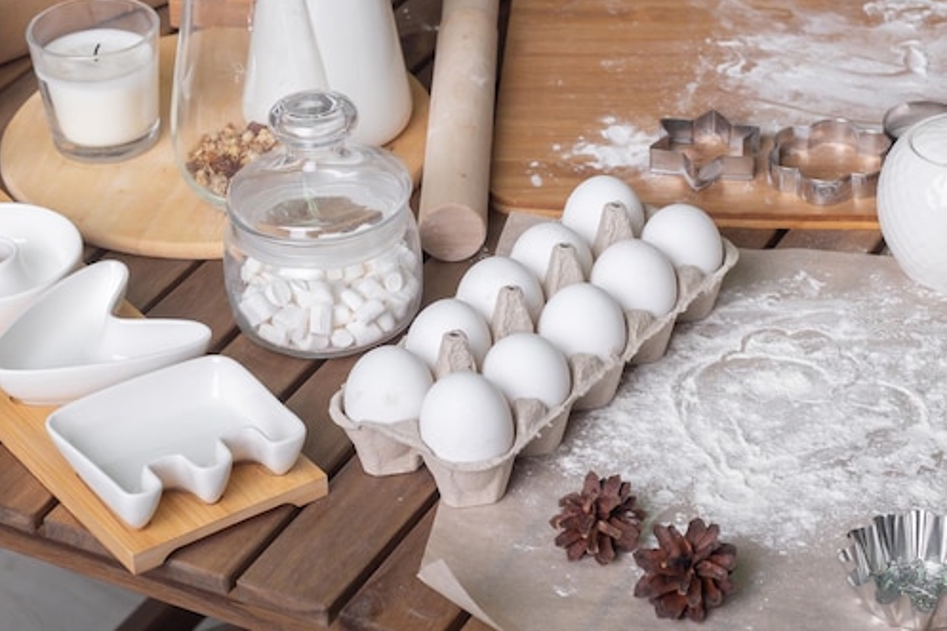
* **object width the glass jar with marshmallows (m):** 0.10
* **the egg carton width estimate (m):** 0.11
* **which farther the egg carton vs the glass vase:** glass vase
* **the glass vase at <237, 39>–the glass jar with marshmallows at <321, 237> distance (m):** 0.20
